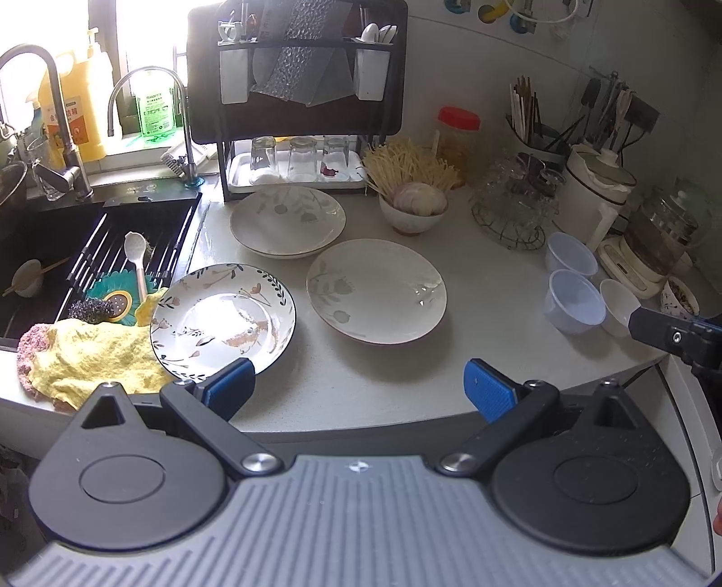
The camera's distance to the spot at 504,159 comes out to 21.7 inches.
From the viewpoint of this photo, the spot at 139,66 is 22.2 inches away.
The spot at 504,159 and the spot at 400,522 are 24.8 inches apart.
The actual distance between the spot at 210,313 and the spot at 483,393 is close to 14.7 inches.
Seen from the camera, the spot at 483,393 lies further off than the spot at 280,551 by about 3.2 inches.
